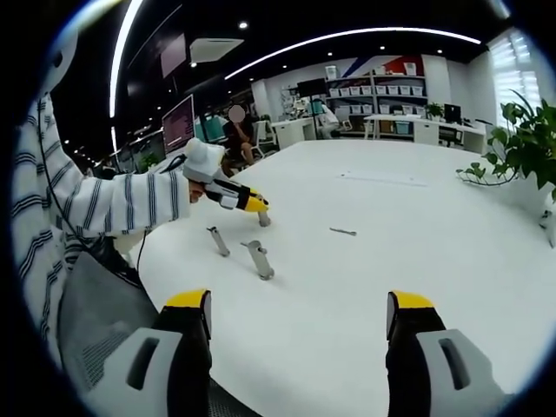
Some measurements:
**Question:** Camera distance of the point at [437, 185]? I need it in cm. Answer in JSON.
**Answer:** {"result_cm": 40.1}

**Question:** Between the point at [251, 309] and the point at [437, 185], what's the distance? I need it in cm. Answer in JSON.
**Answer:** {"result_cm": 55.2}

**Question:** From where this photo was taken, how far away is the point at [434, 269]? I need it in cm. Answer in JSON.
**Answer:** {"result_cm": 20.5}

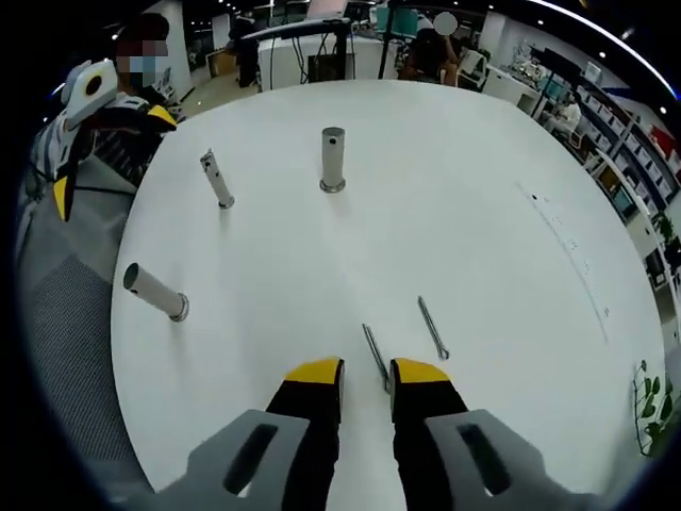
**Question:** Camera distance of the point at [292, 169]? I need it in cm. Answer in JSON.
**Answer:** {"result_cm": 23.6}

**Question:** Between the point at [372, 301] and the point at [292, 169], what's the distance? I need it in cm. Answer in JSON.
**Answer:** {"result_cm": 17.3}

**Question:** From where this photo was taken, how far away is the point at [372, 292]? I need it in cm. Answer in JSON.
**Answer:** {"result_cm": 17.0}

